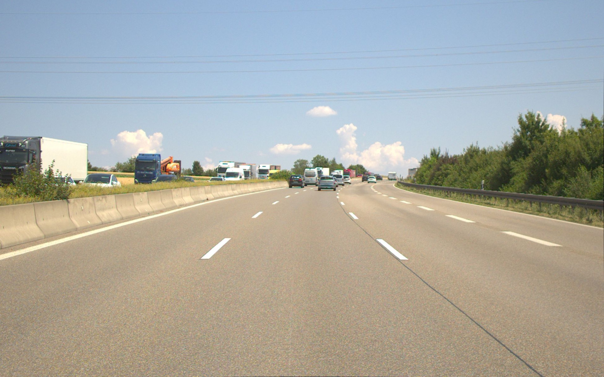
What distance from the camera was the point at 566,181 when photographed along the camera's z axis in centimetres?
5892

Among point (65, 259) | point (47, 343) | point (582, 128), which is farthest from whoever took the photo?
point (582, 128)

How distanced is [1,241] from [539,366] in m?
14.2

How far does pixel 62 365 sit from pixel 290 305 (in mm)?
4740

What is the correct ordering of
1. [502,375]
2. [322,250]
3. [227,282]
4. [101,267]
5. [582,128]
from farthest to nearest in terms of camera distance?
[582,128] → [322,250] → [101,267] → [227,282] → [502,375]

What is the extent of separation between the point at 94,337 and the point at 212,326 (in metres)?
1.31

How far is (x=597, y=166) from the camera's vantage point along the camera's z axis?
5317 cm

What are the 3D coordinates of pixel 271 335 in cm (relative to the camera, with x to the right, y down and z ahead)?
(-27, 145, 1044)

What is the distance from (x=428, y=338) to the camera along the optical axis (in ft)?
33.8

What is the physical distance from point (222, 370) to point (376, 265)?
10587 millimetres

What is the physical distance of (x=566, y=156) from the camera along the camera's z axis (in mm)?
58914

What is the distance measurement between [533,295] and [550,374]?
5.86 m

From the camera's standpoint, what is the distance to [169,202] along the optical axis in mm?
45008

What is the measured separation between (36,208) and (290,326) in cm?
1399

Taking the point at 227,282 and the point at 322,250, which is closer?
the point at 227,282

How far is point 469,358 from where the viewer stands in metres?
9.28

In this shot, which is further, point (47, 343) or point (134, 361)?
point (47, 343)

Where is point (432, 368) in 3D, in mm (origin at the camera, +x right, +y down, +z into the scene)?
(1071, 1473, 8707)

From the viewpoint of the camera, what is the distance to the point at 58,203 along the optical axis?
25.9m

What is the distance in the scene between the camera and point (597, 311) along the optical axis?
12.7 metres

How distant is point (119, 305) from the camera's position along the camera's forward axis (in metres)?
12.5

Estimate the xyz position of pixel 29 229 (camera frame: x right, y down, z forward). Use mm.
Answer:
(-5790, 953, 23061)

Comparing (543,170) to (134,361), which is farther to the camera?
(543,170)
